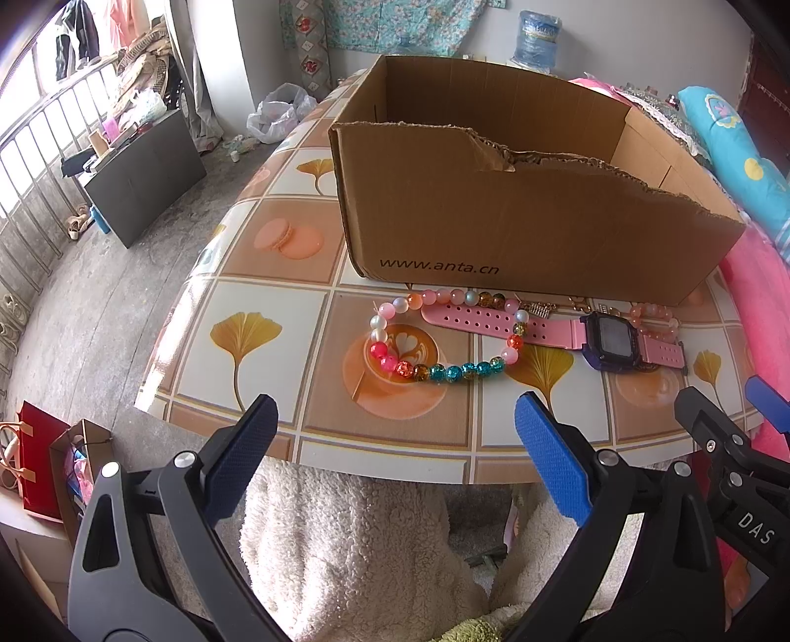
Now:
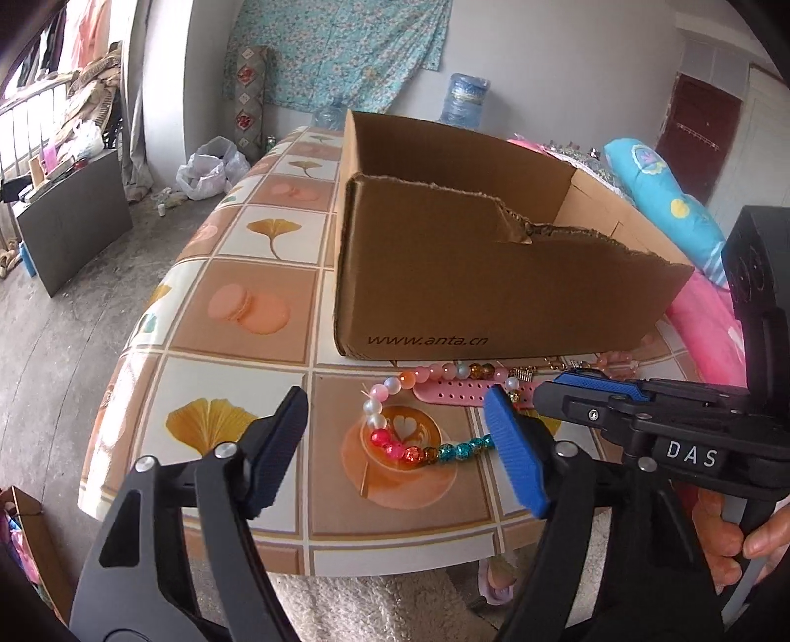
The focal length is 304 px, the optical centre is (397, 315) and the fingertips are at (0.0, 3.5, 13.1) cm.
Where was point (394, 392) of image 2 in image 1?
[401, 311]
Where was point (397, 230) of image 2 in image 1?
[381, 165]
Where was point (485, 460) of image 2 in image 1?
[476, 387]
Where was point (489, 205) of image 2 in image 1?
[460, 135]
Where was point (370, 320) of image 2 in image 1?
[378, 245]
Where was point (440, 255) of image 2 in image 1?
[427, 184]
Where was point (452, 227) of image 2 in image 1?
[431, 159]
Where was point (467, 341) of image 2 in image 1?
[477, 269]
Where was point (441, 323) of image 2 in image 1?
[447, 250]
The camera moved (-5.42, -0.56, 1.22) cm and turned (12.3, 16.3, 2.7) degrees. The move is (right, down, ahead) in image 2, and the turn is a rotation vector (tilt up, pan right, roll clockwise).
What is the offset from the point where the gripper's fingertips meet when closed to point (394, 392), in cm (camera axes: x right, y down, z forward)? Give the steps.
Same point in image 1: (401, 311)
Lens distortion: small
Without the rotation = (401, 311) rotated by (-12.3, -16.3, -2.7) degrees = (313, 381)
Shift in x = 313 − 394 = -81 px
Pixels from centre = 313 − 397 = -84 px
Depth = (focal length × move right − pixels from centre × move ahead) / shift = (304 × (-5.42) − (-84) × 1.22) / (-81) = (-1647.68 − (-102.48)) / (-81) = -1545.2 / (-81) = 19.1 cm
Right of the camera = (x − centre x) × depth / focal length = (394 − 397) × 19.1 / 304 = -0.2 cm
Down from the camera = (y − centre y) × depth / focal length = (392 − 315) × 19.1 / 304 = 4.8 cm
From the fingertips = (right, down, depth) − fingertips = (-0.2, 4.8, 19.1) − (0.0, 3.5, 13.1) = (-0.2, 1.3, 6.0) cm
Between the fingers? no
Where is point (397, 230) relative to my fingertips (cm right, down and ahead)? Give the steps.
Same point in image 1: (381, 165)
Lens distortion: small
Without the rotation = (381, 165) rotated by (-12.3, -16.3, -2.7) degrees = (290, 236)
Shift in x = 290 − 397 = -107 px
Pixels from centre = 290 − 397 = -107 px
Depth = (focal length × move right − pixels from centre × move ahead) / shift = (304 × (-5.42) − (-107) × 1.22) / (-107) = (-1647.68 − (-130.54)) / (-107) = -1517.14 / (-107) = 14.2 cm
Right of the camera = (x − centre x) × depth / focal length = (397 − 397) × 14.2 / 304 = 0.0 cm
Down from the camera = (y − centre y) × depth / focal length = (230 − 315) × 14.2 / 304 = -4.0 cm
From the fingertips = (right, down, depth) − fingertips = (0.0, -4.0, 14.2) − (0.0, 3.5, 13.1) = (0.0, -7.5, 1.1) cm
Between the fingers? no
